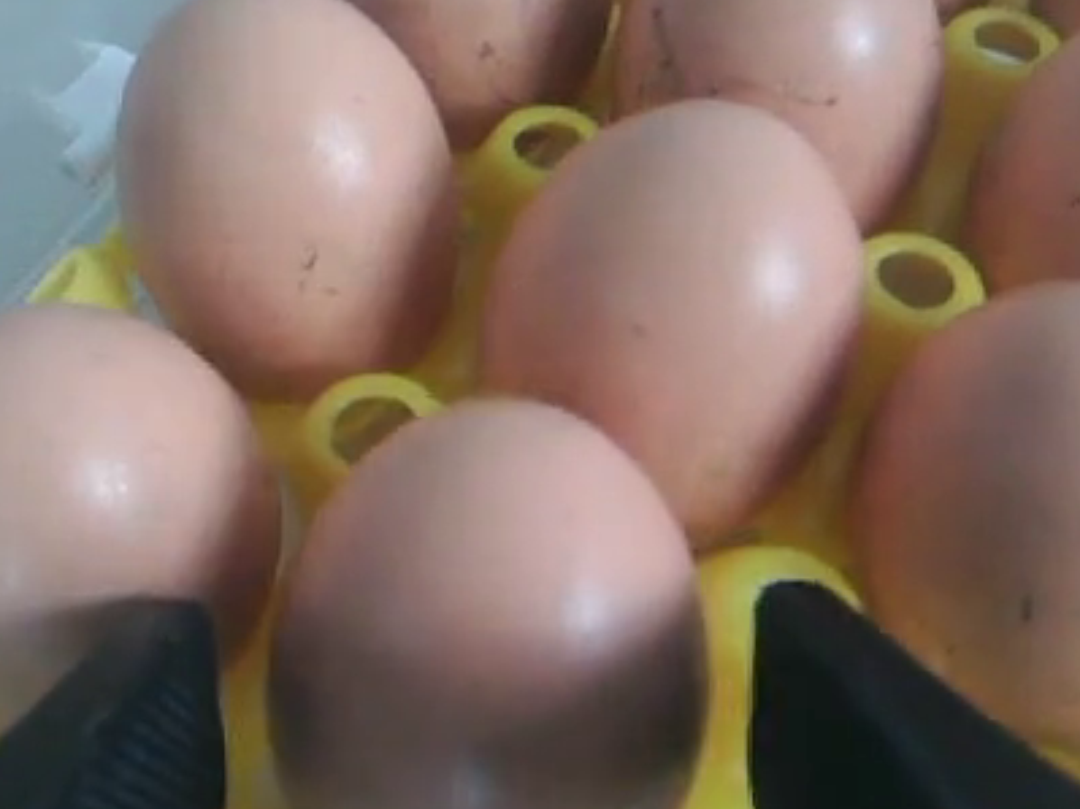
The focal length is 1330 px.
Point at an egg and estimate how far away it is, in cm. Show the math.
Pixel: (488, 650)
Endpoints: (269, 681), (705, 681)
Size in pixels = 705 - 269 = 436 px
Actual size ≈ 3.7 cm
Depth = focal length · actual size / size in pixels = 1330 · 3.7 / 436 = 11.3 cm
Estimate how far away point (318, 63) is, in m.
0.147
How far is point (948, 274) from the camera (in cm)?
15.3
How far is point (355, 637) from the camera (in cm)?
10.7
